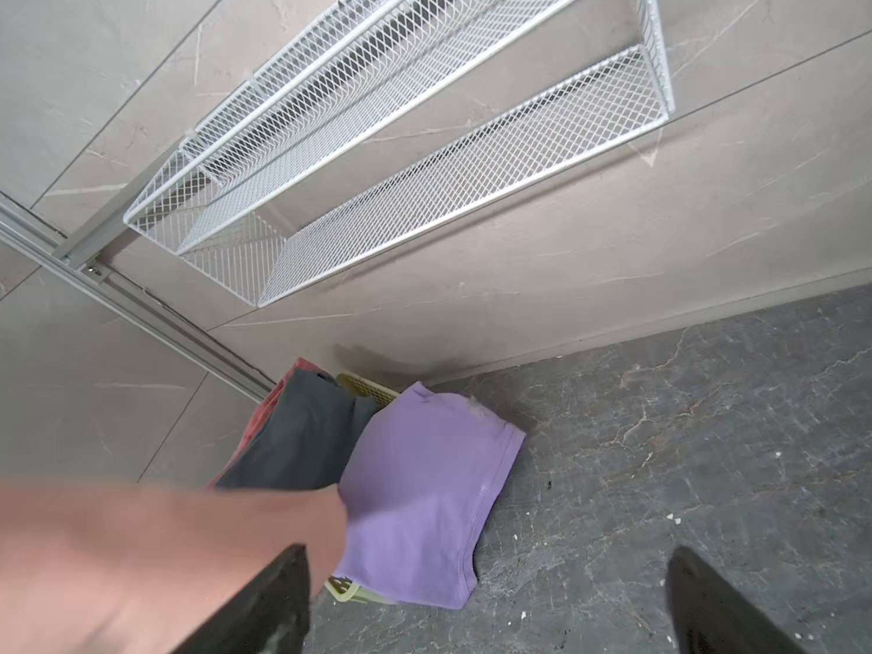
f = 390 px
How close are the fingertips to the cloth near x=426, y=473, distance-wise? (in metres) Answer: 0.350
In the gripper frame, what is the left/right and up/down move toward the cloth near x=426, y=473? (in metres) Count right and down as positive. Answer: (-0.064, 0.227)
